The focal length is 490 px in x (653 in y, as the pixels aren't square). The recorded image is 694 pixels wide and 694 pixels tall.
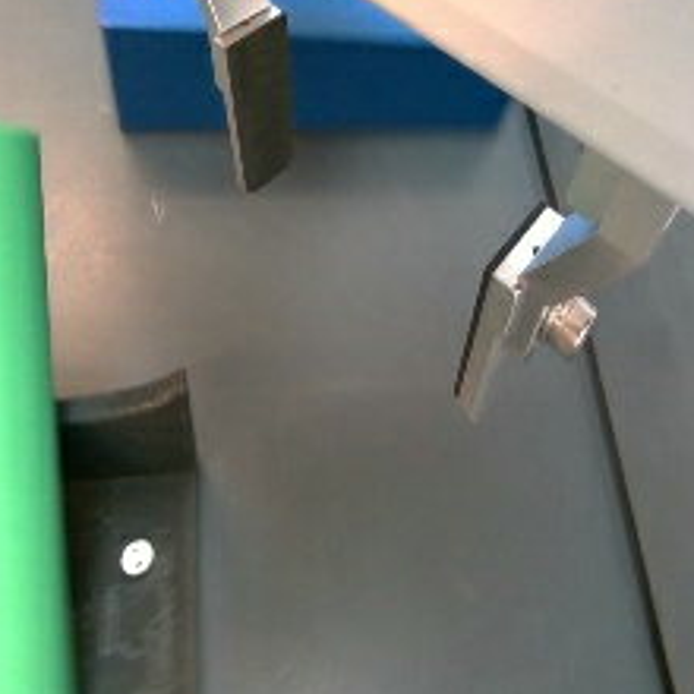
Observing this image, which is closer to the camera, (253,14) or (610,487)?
(253,14)

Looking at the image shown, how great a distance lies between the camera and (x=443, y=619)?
21.4 centimetres

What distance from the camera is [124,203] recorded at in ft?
0.804

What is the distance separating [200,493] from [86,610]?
0.052m

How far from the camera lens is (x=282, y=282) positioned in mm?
251

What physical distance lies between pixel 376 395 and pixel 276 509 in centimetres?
6.4

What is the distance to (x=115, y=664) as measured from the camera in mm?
175

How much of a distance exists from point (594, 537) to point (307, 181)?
0.668 ft

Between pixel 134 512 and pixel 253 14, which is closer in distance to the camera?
pixel 253 14

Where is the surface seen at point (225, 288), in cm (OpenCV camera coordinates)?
(-6.0, -2.2, 24.2)

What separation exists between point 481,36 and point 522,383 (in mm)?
207

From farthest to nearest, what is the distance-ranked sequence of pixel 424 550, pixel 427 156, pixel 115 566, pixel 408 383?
1. pixel 427 156
2. pixel 408 383
3. pixel 424 550
4. pixel 115 566

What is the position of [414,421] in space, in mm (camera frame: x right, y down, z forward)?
(33, 27, 242)

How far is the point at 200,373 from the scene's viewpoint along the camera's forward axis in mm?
226

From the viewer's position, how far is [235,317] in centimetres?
23.8

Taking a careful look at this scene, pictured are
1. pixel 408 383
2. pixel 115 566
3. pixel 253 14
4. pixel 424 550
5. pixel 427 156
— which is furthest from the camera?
pixel 427 156

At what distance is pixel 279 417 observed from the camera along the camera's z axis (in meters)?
0.227

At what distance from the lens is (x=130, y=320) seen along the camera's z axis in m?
0.226

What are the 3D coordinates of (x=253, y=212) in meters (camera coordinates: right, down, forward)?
(-0.049, -0.053, 0.260)

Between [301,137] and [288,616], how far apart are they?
7.61 inches

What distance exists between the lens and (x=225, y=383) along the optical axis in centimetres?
22.7

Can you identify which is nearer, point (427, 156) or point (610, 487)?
point (610, 487)

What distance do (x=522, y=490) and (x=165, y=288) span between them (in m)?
0.189
